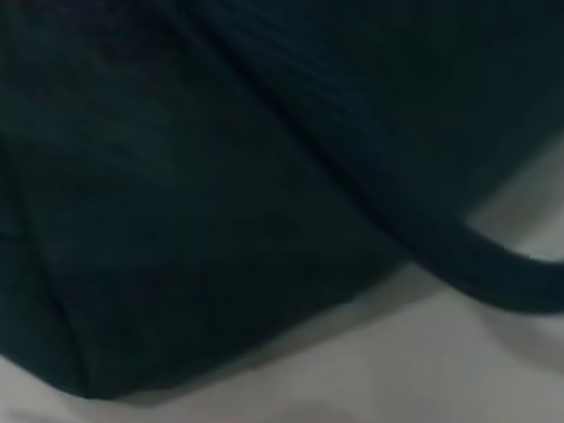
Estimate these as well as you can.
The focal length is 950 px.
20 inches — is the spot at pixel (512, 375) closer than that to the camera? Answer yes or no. yes
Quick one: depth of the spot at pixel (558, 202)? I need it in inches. roughly 10.2 inches
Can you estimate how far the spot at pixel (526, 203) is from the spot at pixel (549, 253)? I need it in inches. roughly 0.7 inches
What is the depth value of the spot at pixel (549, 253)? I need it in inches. roughly 9.9 inches
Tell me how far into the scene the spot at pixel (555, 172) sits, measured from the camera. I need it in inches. roughly 10.4 inches
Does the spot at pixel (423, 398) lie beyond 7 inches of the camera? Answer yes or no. yes
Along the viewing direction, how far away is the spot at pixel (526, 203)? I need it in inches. roughly 10.3 inches
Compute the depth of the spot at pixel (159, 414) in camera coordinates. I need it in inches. roughly 9.8 inches
